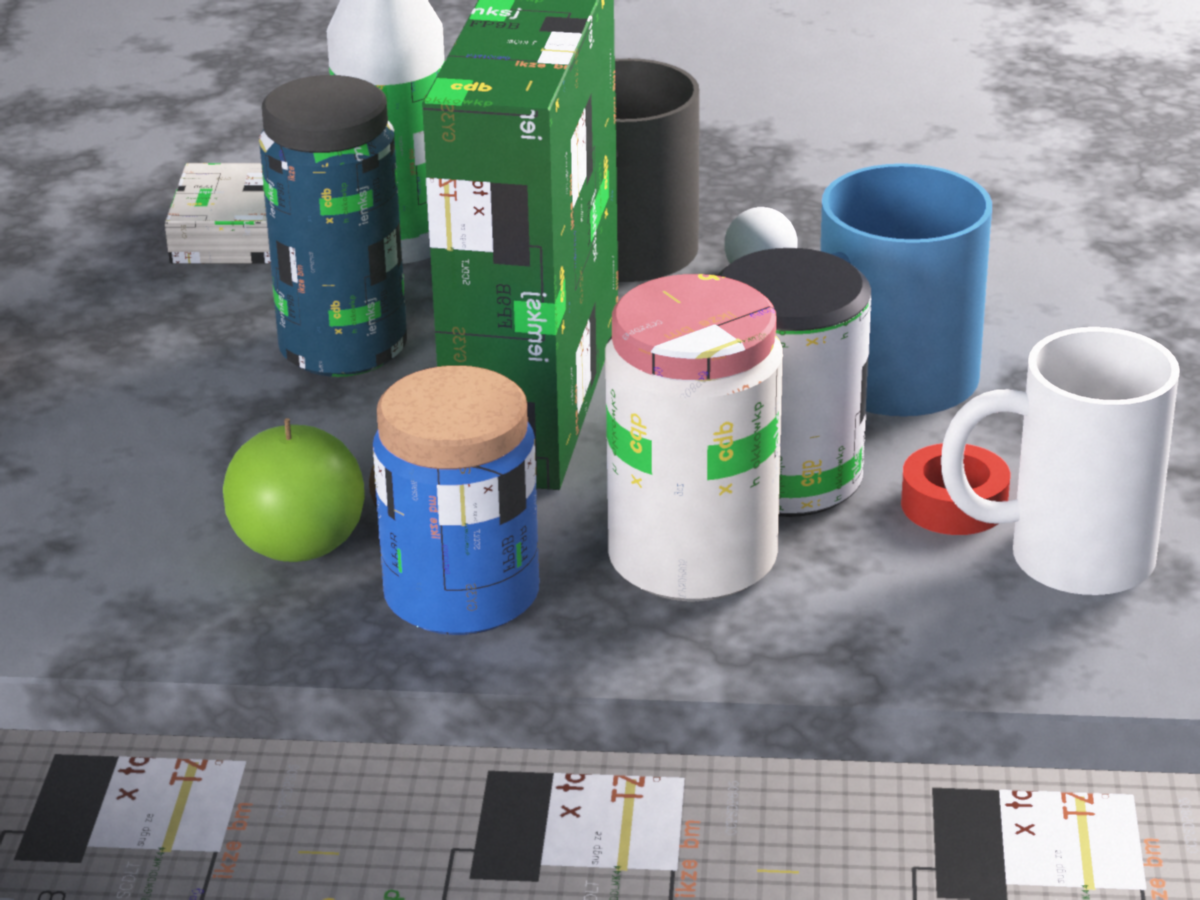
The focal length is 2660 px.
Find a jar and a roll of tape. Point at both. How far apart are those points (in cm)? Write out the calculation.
Jar: pixel (333, 224), depth: about 133.0 cm
Roll of tape: pixel (937, 500), depth: about 124.9 cm
Offset in the image plane: about 32.2 cm
Depth offset = 133.0 - 124.9 = 8.1 cm
Distance = sqrt(offset in the image plane^2 + depth offset^2) = sqrt(32.2^2 + 8.1^2) = 33.2 cm
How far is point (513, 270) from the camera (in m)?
1.23
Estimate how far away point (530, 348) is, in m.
1.25
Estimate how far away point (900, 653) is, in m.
1.18
